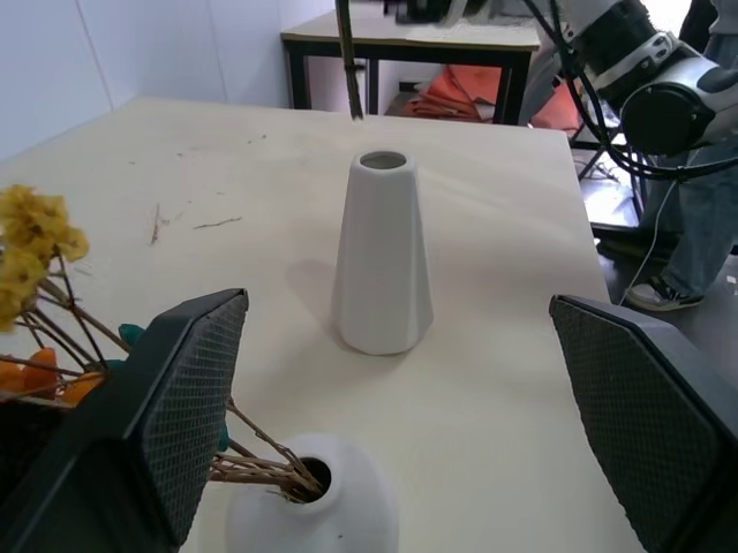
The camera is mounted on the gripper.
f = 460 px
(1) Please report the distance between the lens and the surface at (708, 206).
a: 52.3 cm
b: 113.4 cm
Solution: b
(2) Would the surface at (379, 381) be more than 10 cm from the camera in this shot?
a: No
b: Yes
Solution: b
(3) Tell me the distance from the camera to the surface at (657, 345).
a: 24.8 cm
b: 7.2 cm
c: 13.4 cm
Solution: b
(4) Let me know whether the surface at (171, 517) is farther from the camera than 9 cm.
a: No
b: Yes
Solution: a
